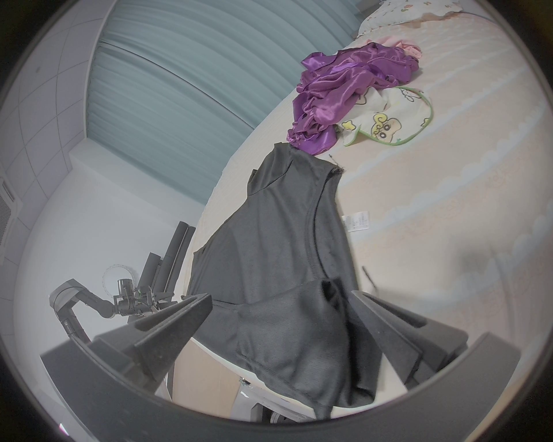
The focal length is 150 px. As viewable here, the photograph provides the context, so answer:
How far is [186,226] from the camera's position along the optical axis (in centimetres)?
212.9

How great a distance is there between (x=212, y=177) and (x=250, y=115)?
107.5 cm

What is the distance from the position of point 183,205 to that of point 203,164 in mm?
832

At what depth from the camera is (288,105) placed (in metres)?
0.684

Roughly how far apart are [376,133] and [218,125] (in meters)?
1.741

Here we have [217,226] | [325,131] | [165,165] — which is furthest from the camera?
[165,165]

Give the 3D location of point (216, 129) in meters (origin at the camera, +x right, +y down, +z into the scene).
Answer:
(-0.674, -1.030, 1.439)

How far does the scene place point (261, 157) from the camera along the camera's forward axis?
1.706 feet

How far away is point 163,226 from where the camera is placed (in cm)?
194.1

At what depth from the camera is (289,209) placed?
0.232 metres

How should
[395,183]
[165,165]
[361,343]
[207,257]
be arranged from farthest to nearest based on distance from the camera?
[165,165] → [207,257] → [395,183] → [361,343]

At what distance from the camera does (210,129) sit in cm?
144.5

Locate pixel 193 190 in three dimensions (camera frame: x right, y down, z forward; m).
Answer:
(-1.354, -0.500, 2.238)

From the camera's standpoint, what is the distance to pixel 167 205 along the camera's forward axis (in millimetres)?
2030

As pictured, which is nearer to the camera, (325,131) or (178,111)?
(325,131)

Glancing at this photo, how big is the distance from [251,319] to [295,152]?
0.886ft

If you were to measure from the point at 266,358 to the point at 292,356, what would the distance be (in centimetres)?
3.4

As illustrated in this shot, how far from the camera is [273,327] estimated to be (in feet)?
0.435

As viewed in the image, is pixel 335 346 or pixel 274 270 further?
pixel 274 270

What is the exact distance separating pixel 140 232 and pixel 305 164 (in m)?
2.502

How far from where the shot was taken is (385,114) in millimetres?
135

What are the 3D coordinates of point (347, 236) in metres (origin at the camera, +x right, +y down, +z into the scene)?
(0.073, 0.016, 0.143)
